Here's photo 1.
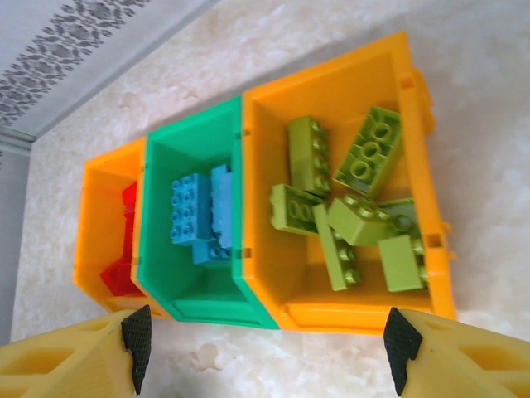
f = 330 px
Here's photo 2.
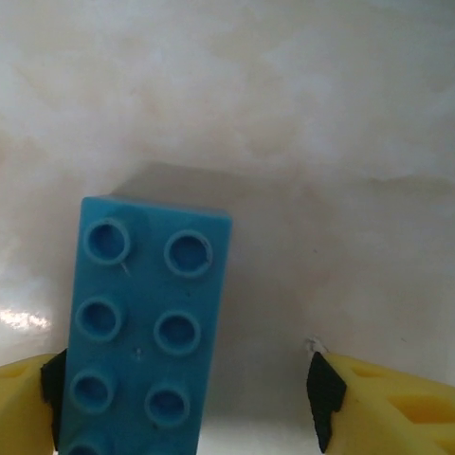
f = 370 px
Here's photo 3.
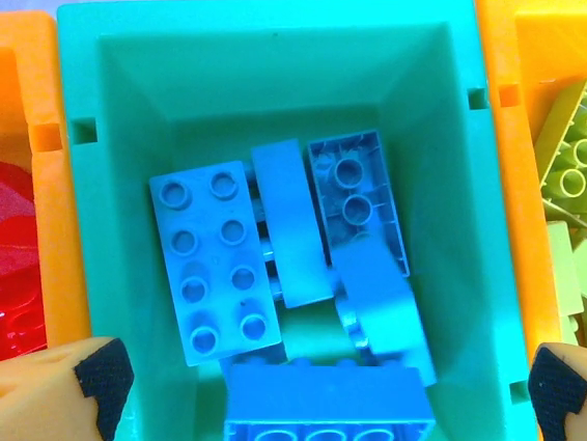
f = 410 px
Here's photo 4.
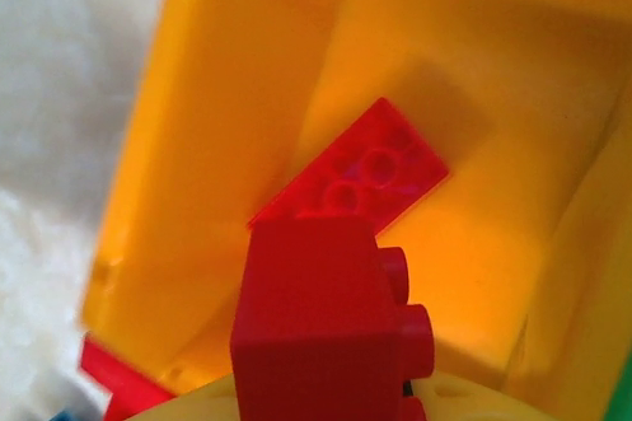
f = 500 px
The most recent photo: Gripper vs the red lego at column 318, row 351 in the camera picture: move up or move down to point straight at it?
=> up
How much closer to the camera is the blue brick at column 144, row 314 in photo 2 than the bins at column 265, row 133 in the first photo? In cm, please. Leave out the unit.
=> 17.2
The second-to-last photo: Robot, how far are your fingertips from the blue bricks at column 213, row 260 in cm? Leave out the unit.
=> 5.8
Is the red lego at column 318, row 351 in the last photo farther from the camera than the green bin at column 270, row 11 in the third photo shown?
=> No.
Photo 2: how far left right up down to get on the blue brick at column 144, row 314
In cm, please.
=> left 0.9, then up 2.3
